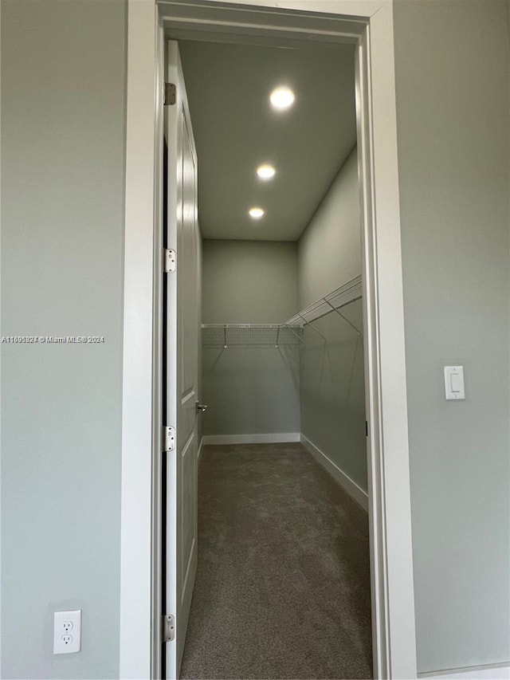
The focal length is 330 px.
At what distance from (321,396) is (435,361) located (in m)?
2.54

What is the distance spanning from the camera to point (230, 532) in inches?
87.9

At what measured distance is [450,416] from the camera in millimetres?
1150

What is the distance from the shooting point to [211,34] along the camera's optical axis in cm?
120

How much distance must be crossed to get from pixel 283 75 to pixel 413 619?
102 inches

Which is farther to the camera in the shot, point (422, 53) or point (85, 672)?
point (422, 53)

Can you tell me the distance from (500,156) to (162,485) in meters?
1.70

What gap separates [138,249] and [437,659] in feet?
5.42

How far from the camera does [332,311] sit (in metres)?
3.19

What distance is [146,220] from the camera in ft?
3.41

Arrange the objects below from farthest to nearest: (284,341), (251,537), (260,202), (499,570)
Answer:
(284,341) → (260,202) → (251,537) → (499,570)

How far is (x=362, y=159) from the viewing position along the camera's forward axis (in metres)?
1.21

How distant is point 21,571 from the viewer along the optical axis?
0.97 m

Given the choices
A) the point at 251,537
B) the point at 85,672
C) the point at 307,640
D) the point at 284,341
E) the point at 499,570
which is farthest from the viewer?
the point at 284,341

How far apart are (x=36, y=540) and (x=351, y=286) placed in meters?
2.21

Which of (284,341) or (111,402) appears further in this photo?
(284,341)

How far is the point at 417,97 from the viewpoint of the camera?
119 centimetres

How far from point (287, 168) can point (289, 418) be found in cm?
313

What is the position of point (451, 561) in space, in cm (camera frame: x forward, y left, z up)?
(112, -66, -75)

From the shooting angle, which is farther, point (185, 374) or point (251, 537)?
point (251, 537)

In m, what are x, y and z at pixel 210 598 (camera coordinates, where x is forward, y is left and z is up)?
(1.63, 0.22, -1.27)

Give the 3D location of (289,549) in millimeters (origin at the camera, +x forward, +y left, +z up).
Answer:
(2033, -212, -1284)

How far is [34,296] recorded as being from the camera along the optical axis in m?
1.01
